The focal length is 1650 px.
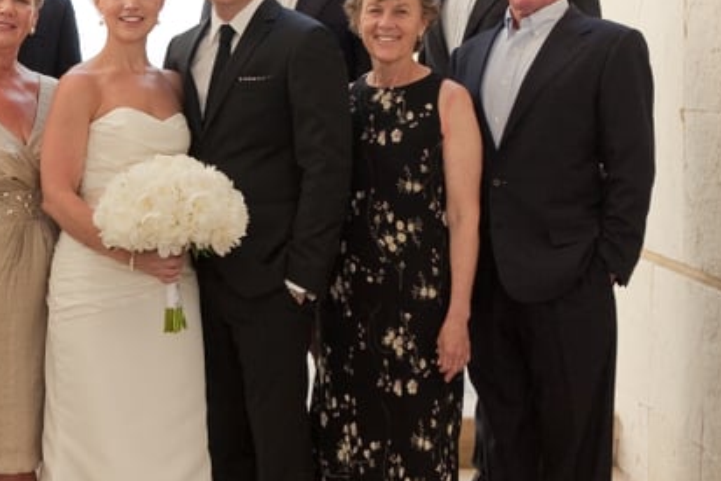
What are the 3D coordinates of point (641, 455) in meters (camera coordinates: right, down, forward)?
(0.94, 0.72, 5.72)

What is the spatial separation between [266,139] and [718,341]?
4.98 ft

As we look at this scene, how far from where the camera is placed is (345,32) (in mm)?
4887

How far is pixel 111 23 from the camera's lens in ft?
13.9

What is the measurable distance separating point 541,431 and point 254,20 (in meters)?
1.41

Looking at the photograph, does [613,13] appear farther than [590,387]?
Yes

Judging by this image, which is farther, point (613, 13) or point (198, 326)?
point (613, 13)

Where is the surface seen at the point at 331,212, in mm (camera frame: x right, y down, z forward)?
(-76, -73, 4291)

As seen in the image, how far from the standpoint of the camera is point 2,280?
171 inches

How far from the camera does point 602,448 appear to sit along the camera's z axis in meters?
4.64

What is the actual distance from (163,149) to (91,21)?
5.57 meters

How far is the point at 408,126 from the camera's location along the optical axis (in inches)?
172

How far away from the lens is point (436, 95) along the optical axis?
4391 millimetres

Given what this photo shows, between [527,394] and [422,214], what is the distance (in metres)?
0.68

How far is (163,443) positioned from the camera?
438 cm

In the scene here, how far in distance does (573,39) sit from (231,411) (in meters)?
1.38

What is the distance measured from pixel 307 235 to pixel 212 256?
0.29 metres

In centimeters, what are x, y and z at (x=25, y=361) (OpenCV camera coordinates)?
(-89, 32, 438)

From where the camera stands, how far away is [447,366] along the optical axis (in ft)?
14.6

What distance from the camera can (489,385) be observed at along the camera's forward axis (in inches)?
187
